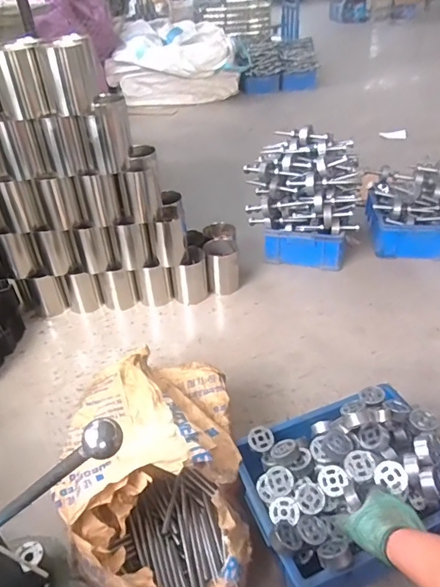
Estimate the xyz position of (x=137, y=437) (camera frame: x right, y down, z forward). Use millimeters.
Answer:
(-157, 274, 862)

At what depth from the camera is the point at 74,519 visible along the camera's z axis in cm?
78.0

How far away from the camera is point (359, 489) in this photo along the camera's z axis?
77.6cm

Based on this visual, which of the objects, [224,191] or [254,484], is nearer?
[254,484]

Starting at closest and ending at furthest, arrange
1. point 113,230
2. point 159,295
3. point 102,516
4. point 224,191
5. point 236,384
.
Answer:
point 102,516
point 236,384
point 113,230
point 159,295
point 224,191

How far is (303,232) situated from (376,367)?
57.7cm

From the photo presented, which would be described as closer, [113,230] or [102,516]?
[102,516]

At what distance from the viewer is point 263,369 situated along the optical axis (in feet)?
4.146

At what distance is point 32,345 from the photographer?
139.2 cm

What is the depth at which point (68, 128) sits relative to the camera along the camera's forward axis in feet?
3.977

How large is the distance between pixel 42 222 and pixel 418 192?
128.9cm

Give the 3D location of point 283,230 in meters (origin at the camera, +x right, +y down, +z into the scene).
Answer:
(0.229, -0.224, 1.621)

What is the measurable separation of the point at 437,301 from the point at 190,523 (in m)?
1.081

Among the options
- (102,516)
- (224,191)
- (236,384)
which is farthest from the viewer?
(224,191)

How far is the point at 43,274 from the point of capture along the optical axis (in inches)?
56.97

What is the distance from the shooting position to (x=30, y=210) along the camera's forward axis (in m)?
1.321

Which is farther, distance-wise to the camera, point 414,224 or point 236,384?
point 414,224

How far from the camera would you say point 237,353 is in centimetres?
131.4

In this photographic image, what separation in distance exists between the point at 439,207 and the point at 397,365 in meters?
0.702

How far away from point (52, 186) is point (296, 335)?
83.1cm

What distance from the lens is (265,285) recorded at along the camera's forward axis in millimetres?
1645

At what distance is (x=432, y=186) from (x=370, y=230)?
0.275m

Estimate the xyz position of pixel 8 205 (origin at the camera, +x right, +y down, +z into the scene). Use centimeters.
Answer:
(-60.9, -25.5, 130.6)
